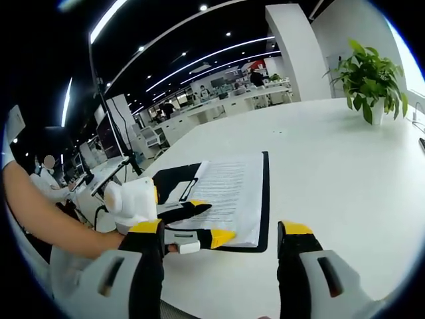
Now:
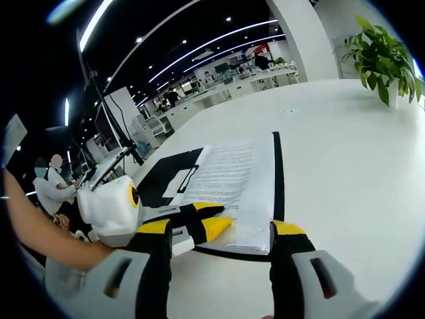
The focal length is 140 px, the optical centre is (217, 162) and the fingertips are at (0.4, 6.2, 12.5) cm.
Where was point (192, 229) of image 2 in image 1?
[200, 234]
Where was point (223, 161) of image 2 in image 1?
[219, 175]
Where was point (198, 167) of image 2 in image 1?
[197, 179]
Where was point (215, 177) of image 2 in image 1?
[212, 188]
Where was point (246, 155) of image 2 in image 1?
[239, 171]
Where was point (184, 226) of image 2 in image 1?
[195, 232]
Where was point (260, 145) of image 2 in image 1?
[251, 163]
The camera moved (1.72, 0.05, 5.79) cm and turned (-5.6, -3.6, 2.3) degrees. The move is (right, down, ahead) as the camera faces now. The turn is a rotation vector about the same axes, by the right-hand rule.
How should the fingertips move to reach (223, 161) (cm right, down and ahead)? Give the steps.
Match in image 1: (219, 175)
Lens distortion: small
Without the rotation = (219, 175) rotated by (5.6, 3.6, -2.3) degrees = (228, 161)
Shift in x = 228 - 223 = 5 px, too small to triangulate
Estimated depth ≈ 33.3 cm
Right of the camera = (x - centre x) · depth / focal length = (223 - 217) · 33.3 / 140 = 1.4 cm
Down from the camera = (y - centre y) · depth / focal length = (161 - 162) · 33.3 / 140 = -0.2 cm
From the fingertips = (right, down, depth) - fingertips = (1.4, -0.2, 33.3) - (0.4, 6.2, 12.5) = (1.0, -6.4, 20.8) cm
Between the fingers? no
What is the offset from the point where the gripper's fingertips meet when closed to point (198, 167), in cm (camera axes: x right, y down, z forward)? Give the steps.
Match in image 1: (197, 179)
Lens distortion: small
Without the rotation = (197, 179) rotated by (5.6, 3.6, -2.3) degrees = (206, 166)
Shift in x = 206 - 198 = 8 px, too small to triangulate
Estimated depth ≈ 36.2 cm
Right of the camera = (x - centre x) · depth / focal length = (198 - 217) · 36.2 / 140 = -4.9 cm
Down from the camera = (y - centre y) · depth / focal length = (167 - 162) · 36.2 / 140 = 1.3 cm
From the fingertips = (right, down, depth) - fingertips = (-4.9, 1.3, 36.2) - (0.4, 6.2, 12.5) = (-5.3, -4.9, 23.7) cm
Between the fingers? no
